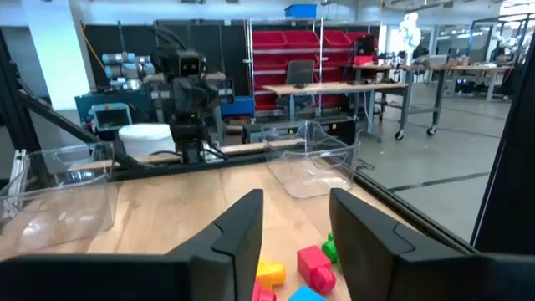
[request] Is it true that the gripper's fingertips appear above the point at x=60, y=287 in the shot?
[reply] Yes.
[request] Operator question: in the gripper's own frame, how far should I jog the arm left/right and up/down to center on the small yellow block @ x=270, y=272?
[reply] 10 mm left / 208 mm down.
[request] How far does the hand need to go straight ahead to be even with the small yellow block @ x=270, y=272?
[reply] Approximately 171 mm.
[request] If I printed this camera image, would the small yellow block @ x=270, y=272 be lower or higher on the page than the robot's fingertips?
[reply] Lower.
